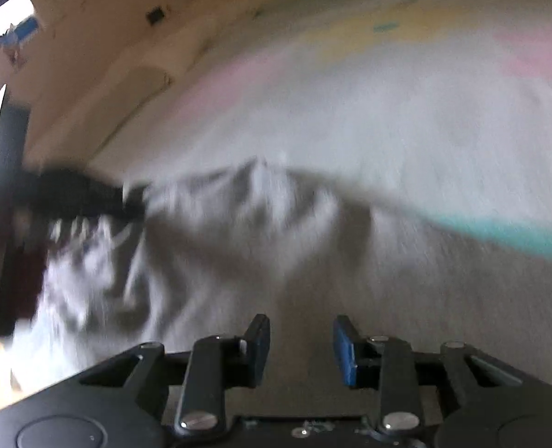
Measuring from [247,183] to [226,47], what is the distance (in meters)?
0.75

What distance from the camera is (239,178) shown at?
33.3 cm

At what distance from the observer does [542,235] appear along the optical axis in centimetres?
20.6

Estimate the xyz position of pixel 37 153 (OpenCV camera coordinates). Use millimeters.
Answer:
(-562, -174, 663)

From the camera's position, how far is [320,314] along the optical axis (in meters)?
0.22

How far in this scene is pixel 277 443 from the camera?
51 millimetres

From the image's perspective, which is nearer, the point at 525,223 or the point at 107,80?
the point at 525,223

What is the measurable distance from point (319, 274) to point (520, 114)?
291 millimetres

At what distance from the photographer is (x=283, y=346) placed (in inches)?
8.34

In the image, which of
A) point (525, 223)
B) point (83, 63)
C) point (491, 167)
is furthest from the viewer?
point (83, 63)

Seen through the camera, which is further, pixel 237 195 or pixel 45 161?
pixel 45 161

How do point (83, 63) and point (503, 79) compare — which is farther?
point (83, 63)

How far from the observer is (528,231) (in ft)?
0.70

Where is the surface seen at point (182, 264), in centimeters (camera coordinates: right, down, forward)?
(-8.0, 3.4, 29.0)

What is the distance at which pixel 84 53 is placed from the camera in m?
1.01

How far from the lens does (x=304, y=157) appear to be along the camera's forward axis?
382 millimetres

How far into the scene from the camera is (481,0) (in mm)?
569

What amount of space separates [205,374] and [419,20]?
2.403 ft

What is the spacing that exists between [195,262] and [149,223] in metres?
0.09

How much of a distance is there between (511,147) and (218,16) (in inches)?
41.73

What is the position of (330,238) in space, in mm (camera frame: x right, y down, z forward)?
(39, 11, 250)

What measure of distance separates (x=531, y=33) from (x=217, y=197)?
0.58 m

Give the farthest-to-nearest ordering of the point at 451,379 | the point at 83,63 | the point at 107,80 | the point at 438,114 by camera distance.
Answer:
1. the point at 83,63
2. the point at 107,80
3. the point at 438,114
4. the point at 451,379
